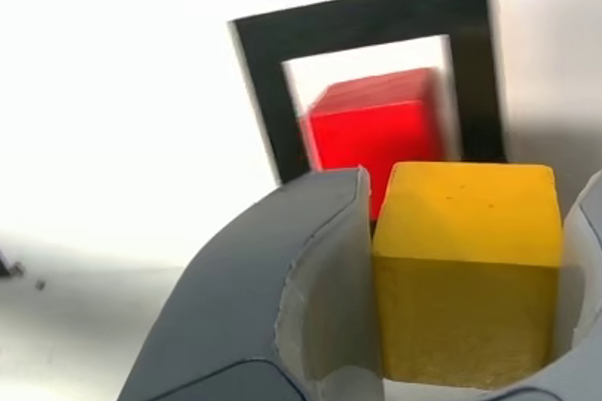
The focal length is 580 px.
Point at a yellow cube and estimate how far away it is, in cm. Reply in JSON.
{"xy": [455, 260], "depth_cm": 11.7}
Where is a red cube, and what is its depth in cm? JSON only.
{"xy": [372, 122], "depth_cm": 18.6}
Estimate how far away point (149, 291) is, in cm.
29.9
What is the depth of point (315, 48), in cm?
21.8
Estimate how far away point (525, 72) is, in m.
0.207
